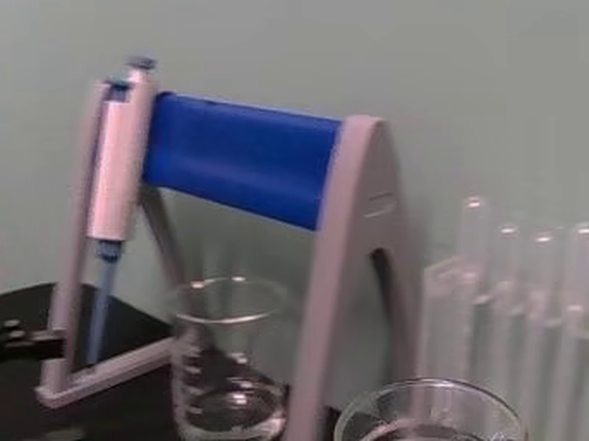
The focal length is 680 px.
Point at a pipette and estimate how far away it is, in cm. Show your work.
Position in the image: (124, 132)
Endpoints: (91, 208), (132, 215)
Apparent span = sqrt((132 - 91)**2 + (215 - 208)**2) = 42 px
Actual span ~ 2.9 cm
Depth = focal length * actual span / apparent span = 680 * 2.9 / 42 = 47.0 cm
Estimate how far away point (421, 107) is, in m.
0.470
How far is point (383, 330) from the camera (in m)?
0.543
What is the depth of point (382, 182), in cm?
40.4
